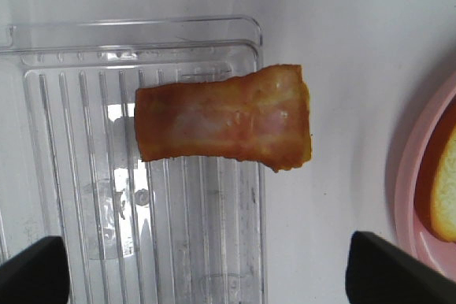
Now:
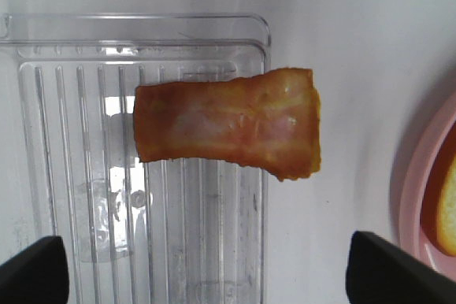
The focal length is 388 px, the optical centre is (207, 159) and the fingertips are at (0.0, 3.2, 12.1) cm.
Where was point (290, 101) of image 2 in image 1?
[281, 96]
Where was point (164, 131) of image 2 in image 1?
[164, 130]
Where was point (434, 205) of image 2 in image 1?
[427, 193]
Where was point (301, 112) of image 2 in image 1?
[292, 105]
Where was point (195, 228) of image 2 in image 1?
[198, 223]
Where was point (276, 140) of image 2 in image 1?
[270, 134]
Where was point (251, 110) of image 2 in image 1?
[246, 106]
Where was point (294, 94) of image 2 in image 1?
[285, 89]
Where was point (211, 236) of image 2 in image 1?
[213, 231]
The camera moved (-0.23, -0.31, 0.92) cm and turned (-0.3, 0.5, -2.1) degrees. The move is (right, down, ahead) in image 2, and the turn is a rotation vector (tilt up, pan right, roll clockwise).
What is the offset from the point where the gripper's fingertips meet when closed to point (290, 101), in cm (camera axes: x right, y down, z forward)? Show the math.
In image 1: (281, 96)
Lens distortion: small
With the camera's turn undone = (281, 96) rotated by (0.3, -0.5, 2.1) degrees = (280, 97)
Disparity in x = 280 − 290 = -10 px
Pixels from centre = 280 − 207 = 73 px
Depth = (focal length × move right − pixels from centre × move ahead) / disparity = (388 × (-0.23) − 73 × 0.92) / (-10) = (-89.24 − 67.16) / (-10) = -156.4 / (-10) = 15.6 cm
Right of the camera = (x − centre x) × depth / focal length = (290 − 207) × 15.6 / 388 = 3.3 cm
Down from the camera = (y − centre y) × depth / focal length = (101 − 159) × 15.6 / 388 = -2.3 cm
From the fingertips = (right, down, depth) − fingertips = (3.3, -2.3, 15.6) − (0.0, 3.2, 12.1) = (3.3, -5.5, 3.5) cm
Between the fingers? no
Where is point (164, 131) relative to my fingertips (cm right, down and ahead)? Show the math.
In image 1: (164, 130)
Lens distortion: small
With the camera's turn undone = (164, 130) rotated by (0.3, -0.5, 2.1) degrees = (162, 126)
Disparity in y = 126 − 131 = -5 px, too small to triangulate
Estimated depth ≈ 21.4 cm
Right of the camera = (x − centre x) × depth / focal length = (164 − 207) × 21.4 / 388 = -2.4 cm
Down from the camera = (y − centre y) × depth / focal length = (131 − 159) × 21.4 / 388 = -1.5 cm
From the fingertips = (right, down, depth) − fingertips = (-2.4, -1.5, 21.4) − (0.0, 3.2, 12.1) = (-2.4, -4.7, 9.3) cm
Between the fingers? no
